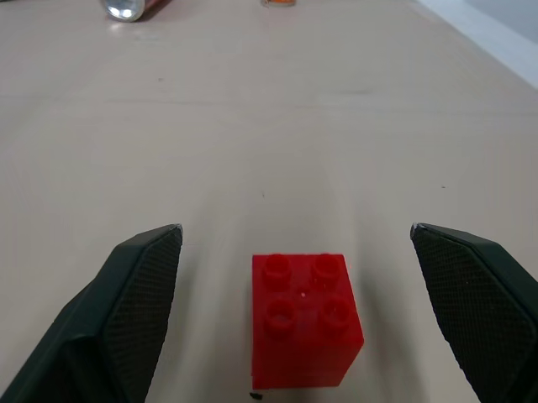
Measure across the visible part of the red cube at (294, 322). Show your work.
Actual size ≈ 2.7 cm
Endpoints: (253, 322), (360, 322)
Apparent size = 360 - 253 = 107 px
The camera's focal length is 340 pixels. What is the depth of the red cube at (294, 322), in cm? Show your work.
Distance = focal length · actual size / apparent size = 340 · 2.7 / 107 = 8.6 cm
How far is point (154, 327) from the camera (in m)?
0.077
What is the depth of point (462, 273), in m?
0.076
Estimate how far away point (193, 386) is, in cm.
10.3
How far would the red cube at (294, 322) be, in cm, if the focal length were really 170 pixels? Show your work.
Distance = focal length · actual size / apparent size = 170 · 2.7 / 107 = 4.3 cm
